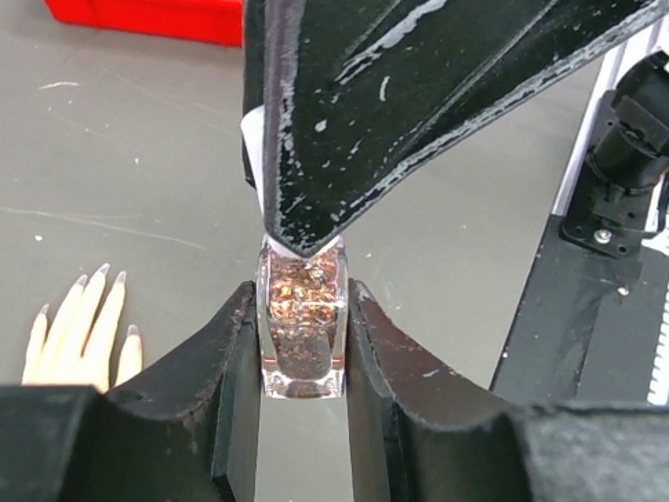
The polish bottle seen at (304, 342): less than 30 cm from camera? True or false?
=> True.
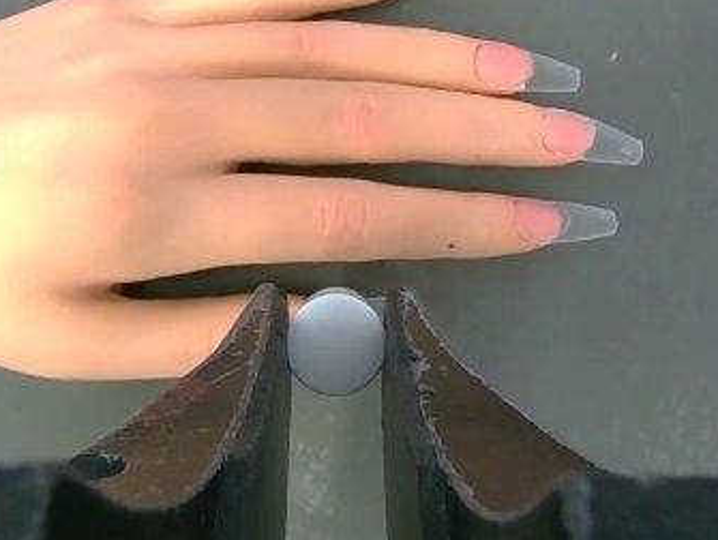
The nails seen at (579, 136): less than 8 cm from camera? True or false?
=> False.
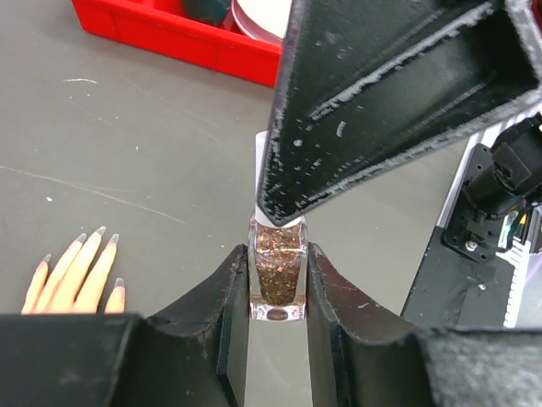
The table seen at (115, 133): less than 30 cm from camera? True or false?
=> False.
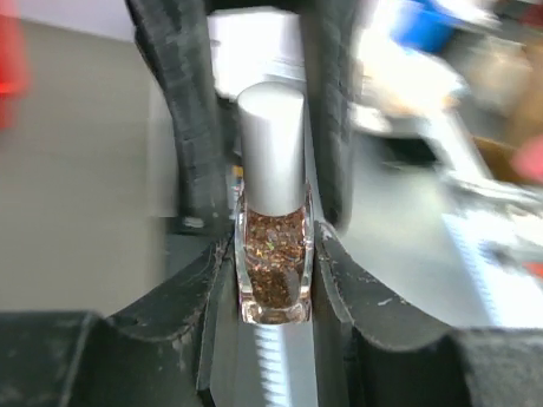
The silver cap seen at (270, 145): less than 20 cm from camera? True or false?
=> True.
